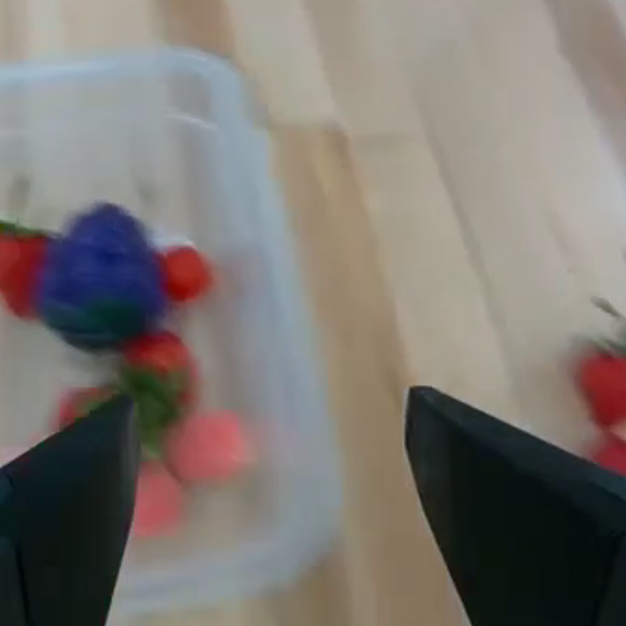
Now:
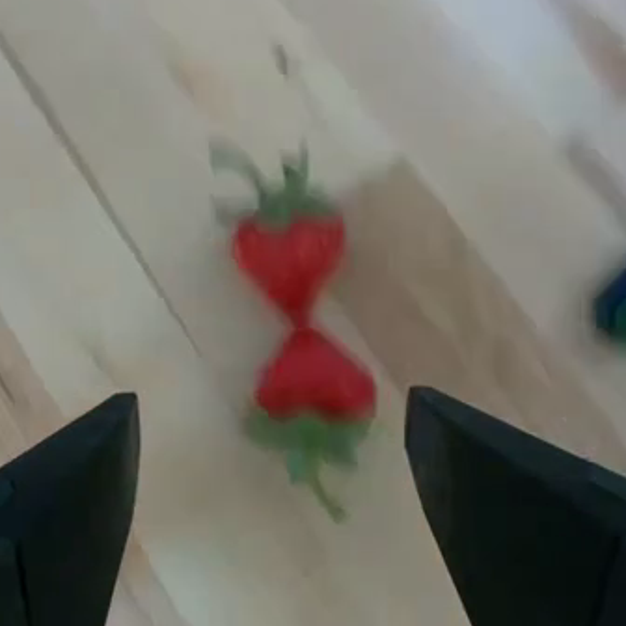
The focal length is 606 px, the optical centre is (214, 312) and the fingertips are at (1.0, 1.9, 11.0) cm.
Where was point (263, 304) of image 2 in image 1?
[580, 411]
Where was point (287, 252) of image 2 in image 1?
[624, 384]
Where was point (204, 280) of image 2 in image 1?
[546, 381]
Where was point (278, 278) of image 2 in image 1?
[606, 398]
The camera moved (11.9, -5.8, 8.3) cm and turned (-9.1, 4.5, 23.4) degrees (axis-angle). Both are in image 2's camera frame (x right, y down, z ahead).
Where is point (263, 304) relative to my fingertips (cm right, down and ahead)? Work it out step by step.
Match in image 1: (580, 411)
Lens distortion: small
Corrected for the turn = (580, 411) rotated by (9.1, -4.5, -23.4) degrees = (510, 177)
Shift in x = 510 - 263 = 247 px
Pixels from centre = 510 - 214 = 296 px
Depth = (focal length · move right - pixels from centre · move ahead) / shift = (606 · 11.9 - 296 · 8.3) / 247 = (7211.4 - 2456.8) / 247 = 4754.6 / 247 = 19.2 cm
Right of the camera = (x - centre x) · depth / focal length = (263 - 214) · 19.2 / 606 = 1.6 cm
Down from the camera = (y - centre y) · depth / focal length = (304 - 312) · 19.2 / 606 = -0.3 cm
Offset = (right, down, depth) - fingertips = (1.6, -0.3, 19.2) - (1.0, 1.9, 11.0) = (0.6, -2.2, 8.2) cm
If I closed now, would that point be between the fingertips? no
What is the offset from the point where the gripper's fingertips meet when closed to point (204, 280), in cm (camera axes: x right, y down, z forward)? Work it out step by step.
Match in image 1: (546, 381)
Lens distortion: small
Corrected for the turn = (546, 381) rotated by (9.1, -4.5, -23.4) degrees = (472, 162)
Shift in x = 472 - 204 = 268 px
Pixels from centre = 472 - 214 = 258 px
Depth = (focal length · move right - pixels from centre · move ahead) / shift = (606 · 11.9 - 258 · 8.3) / 268 = (7211.4 - 2141.4) / 268 = 5070 / 268 = 18.9 cm
Right of the camera = (x - centre x) · depth / focal length = (204 - 214) · 18.9 / 606 = -0.3 cm
Down from the camera = (y - centre y) · depth / focal length = (280 - 312) · 18.9 / 606 = -1.0 cm
Offset = (right, down, depth) - fingertips = (-0.3, -1.0, 18.9) - (1.0, 1.9, 11.0) = (-1.3, -2.9, 7.9) cm
If I closed now, would that point be between the fingertips? no
